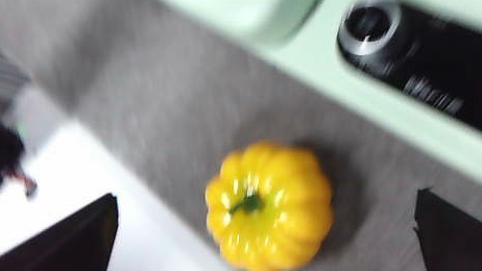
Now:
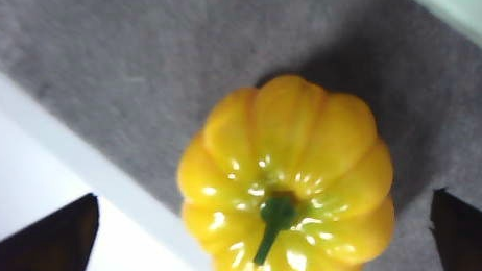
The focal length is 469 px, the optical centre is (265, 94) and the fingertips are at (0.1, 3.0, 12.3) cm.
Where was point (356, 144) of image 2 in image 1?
[292, 165]
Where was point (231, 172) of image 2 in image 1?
[231, 187]
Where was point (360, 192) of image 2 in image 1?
[294, 189]
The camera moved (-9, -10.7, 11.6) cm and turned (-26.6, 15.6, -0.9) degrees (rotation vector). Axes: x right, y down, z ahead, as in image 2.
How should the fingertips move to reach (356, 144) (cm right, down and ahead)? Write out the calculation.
In image 1: (292, 165)
Lens distortion: small
Without the rotation = (292, 165) rotated by (26.6, -15.6, 0.9) degrees = (159, -61)
Parallax in y = -61 - 144 = -205 px
Pixels from centre = -61 - 94 = -155 px
Depth = (focal length * move down - pixels from centre * move ahead) / parallax = (469 * (-10.7) - (-155) * 11.6) / (-205) = (-5018.3 - (-1798)) / (-205) = -3220.3 / (-205) = 15.7 cm
Right of the camera = (x - centre x) * depth / focal length = (356 - 265) * 15.7 / 469 = 3.0 cm
Down from the camera = (y - centre y) * depth / focal length = (144 - 94) * 15.7 / 469 = 1.7 cm
Offset = (right, down, depth) - fingertips = (3.0, 1.7, 15.7) - (0.1, 3.0, 12.3) = (2.9, -1.3, 3.4) cm
Between the fingers? no
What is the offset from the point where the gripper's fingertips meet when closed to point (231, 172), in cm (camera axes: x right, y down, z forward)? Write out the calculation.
In image 1: (231, 187)
Lens distortion: small
Without the rotation = (231, 187) rotated by (26.6, -15.6, 0.9) degrees = (93, -39)
Parallax in y = -39 - 172 = -211 px
Pixels from centre = -39 - 94 = -133 px
Depth = (focal length * move down - pixels from centre * move ahead) / parallax = (469 * (-10.7) - (-133) * 11.6) / (-211) = (-5018.3 - (-1542.8)) / (-211) = -3475.5 / (-211) = 16.5 cm
Right of the camera = (x - centre x) * depth / focal length = (231 - 265) * 16.5 / 469 = -1.2 cm
Down from the camera = (y - centre y) * depth / focal length = (172 - 94) * 16.5 / 469 = 2.7 cm
Offset = (right, down, depth) - fingertips = (-1.2, 2.7, 16.5) - (0.1, 3.0, 12.3) = (-1.3, -0.3, 4.2) cm
Between the fingers? no
